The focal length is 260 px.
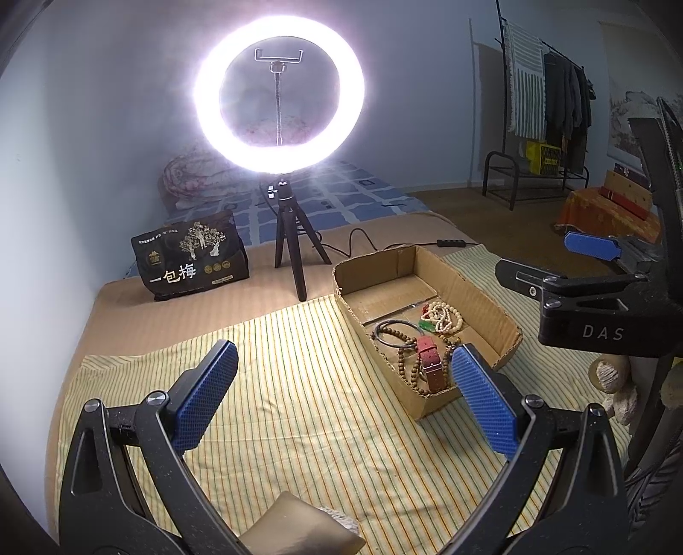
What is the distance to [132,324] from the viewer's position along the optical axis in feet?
1.332

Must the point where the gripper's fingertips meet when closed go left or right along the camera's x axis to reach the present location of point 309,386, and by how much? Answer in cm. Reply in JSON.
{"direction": "left", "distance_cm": 4.1}

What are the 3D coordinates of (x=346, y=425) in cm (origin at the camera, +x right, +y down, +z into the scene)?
(0.5, 17.6, 26.0)

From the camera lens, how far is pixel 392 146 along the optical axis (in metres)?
1.731

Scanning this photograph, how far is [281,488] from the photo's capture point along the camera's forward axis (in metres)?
0.197

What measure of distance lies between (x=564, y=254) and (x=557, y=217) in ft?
2.149

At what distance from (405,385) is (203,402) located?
0.684ft

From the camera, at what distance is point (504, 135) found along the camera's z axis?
4.750ft

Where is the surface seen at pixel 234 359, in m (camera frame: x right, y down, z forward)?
(-0.046, 0.038, 0.102)

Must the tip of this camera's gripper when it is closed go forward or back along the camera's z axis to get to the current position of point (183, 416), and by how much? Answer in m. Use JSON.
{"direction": "back", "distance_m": 0.071}

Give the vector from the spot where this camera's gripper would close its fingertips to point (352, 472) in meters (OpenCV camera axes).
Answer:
(0.011, 0.174, 0.082)

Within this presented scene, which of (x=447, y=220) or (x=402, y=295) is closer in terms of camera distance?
(x=402, y=295)

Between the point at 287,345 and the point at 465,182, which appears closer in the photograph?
the point at 287,345

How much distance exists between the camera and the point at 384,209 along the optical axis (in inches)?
32.20

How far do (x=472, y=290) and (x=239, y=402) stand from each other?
358mm

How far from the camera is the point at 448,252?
0.558 m

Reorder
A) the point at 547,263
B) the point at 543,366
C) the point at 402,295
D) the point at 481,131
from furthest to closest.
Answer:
the point at 481,131, the point at 547,263, the point at 402,295, the point at 543,366

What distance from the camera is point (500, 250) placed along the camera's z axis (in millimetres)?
1171

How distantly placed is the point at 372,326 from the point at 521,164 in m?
2.016

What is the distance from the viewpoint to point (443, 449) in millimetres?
221

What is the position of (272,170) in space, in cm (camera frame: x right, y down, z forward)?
(-11.0, -15.5, 38.5)

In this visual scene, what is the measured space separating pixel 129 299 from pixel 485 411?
0.688 m

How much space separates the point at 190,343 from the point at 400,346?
0.327m

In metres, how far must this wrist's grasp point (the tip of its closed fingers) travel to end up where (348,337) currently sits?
0.252

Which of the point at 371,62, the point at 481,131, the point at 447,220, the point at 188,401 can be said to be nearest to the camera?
the point at 188,401

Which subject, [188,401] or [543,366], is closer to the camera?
[188,401]

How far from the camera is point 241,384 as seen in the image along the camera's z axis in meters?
0.312
